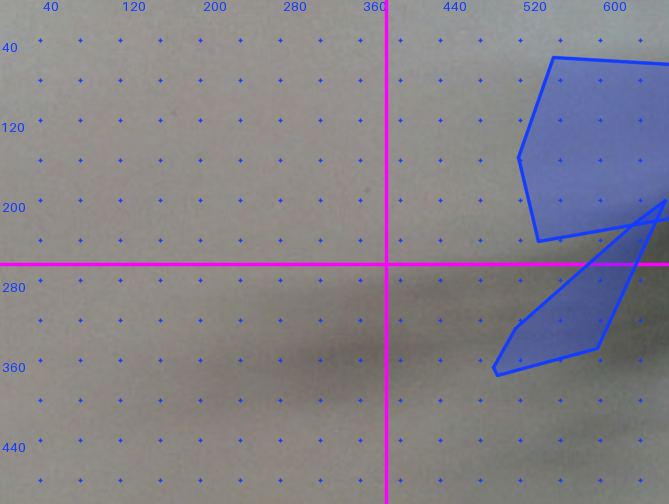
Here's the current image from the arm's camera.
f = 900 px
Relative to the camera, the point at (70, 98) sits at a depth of 53.4 cm.
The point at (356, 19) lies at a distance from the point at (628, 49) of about 17.1 cm.
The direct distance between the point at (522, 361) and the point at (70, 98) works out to 34.1 cm.
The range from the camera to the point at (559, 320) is 61.7 cm.
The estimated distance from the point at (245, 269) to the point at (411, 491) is 19.4 cm.
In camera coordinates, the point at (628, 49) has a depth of 58.6 cm.
